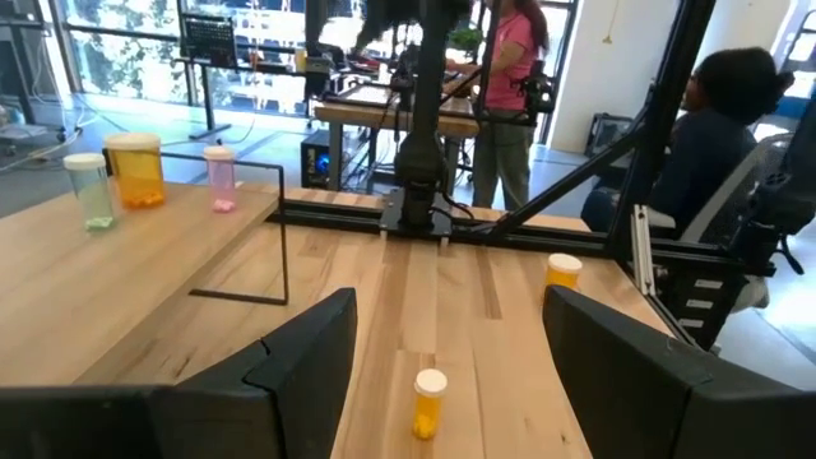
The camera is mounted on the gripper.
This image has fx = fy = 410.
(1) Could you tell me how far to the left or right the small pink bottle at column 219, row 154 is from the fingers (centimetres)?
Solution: left 19 centimetres
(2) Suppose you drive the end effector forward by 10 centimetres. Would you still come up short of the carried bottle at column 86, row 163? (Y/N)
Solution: Y
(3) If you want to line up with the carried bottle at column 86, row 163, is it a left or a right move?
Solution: left
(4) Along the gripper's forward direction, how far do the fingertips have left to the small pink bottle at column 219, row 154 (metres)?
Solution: approx. 0.30 metres
